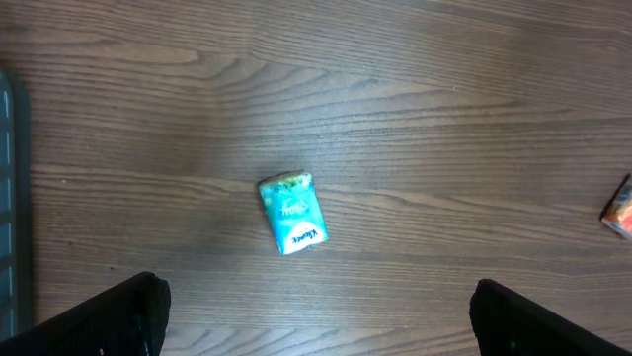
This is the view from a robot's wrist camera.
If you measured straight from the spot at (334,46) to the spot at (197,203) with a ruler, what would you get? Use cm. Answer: 21.3 cm.
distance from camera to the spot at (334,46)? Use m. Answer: 0.333 m.
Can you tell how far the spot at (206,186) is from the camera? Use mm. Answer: 325 mm.
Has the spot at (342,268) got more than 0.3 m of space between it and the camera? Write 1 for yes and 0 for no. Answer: 1
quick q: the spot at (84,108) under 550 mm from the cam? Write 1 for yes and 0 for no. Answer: 1
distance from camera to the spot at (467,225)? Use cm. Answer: 38.2 cm.
